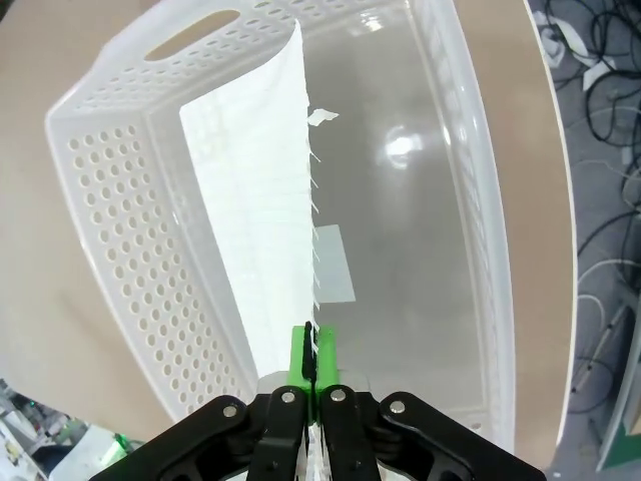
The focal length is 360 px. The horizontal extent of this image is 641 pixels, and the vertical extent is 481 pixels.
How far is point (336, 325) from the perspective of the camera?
233mm

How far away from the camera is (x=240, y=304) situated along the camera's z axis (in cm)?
23.7

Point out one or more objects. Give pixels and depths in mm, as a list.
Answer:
- basket floor (336,265): 216 mm
- white lattice basket (105,191): 194 mm

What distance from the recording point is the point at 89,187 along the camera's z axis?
0.18m

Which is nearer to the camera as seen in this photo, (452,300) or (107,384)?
(452,300)

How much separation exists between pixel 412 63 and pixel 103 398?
0.53 m

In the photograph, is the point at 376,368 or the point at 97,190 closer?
the point at 97,190

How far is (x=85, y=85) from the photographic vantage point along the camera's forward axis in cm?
14.8

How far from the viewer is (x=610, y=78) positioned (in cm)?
71.0

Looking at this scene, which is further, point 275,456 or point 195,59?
point 195,59

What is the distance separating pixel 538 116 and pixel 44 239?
457mm

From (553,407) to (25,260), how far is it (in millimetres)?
582

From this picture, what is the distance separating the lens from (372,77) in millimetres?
169

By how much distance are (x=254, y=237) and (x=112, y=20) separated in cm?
20.3

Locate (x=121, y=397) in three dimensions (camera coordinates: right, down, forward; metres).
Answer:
(-0.254, 0.188, 0.389)

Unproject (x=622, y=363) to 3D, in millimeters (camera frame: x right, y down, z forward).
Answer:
(1145, 434, 993)

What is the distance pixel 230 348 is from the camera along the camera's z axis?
0.27 metres

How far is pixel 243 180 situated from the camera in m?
0.20
